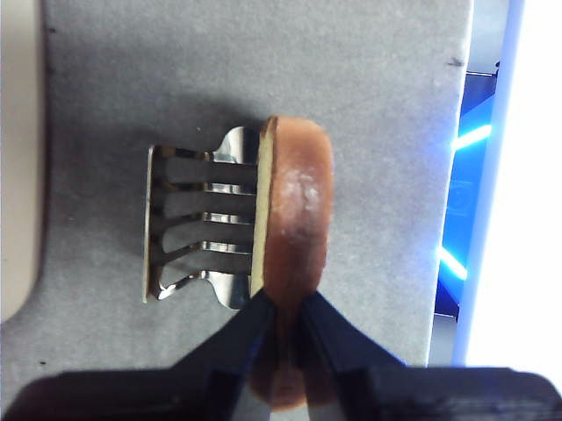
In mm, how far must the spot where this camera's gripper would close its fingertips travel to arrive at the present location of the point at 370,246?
141

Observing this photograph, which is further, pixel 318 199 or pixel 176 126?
pixel 176 126

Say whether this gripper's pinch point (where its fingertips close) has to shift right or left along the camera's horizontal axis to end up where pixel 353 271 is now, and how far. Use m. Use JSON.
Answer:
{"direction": "right", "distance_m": 0.041}

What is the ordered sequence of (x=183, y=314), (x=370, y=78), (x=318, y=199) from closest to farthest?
(x=318, y=199)
(x=370, y=78)
(x=183, y=314)

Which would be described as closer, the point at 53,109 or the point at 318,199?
the point at 318,199

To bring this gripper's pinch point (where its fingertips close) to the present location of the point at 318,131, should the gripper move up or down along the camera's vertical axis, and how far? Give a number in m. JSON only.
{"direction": "up", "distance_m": 0.052}

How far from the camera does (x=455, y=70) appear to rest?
0.785 feet

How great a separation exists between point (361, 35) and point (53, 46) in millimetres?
194

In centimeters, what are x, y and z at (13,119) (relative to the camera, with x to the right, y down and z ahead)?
(-15.1, -5.0, 22.0)

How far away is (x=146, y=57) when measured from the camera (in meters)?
0.251

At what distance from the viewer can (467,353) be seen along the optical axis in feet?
0.851

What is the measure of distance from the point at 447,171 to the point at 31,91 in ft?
0.828

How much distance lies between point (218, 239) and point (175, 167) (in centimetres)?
5.4

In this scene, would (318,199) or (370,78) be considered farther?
(370,78)

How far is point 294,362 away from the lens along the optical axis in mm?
112

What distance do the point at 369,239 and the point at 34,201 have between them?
0.206 m

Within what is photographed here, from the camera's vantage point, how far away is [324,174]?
105mm

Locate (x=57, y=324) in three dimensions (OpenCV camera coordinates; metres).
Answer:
(-0.158, 0.078, 0.275)

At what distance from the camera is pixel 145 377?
0.185 feet

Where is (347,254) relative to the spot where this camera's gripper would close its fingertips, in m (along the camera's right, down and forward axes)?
(0.037, -0.001, 0.133)

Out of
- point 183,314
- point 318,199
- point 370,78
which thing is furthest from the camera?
point 183,314

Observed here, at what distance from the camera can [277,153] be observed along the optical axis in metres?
0.104

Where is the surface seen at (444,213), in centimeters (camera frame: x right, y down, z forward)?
(9.8, 0.2, 25.0)

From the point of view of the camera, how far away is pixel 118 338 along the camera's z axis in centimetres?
27.3

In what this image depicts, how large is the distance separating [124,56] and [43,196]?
0.332 feet

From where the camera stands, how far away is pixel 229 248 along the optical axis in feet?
0.854

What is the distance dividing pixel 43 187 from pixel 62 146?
0.030 meters
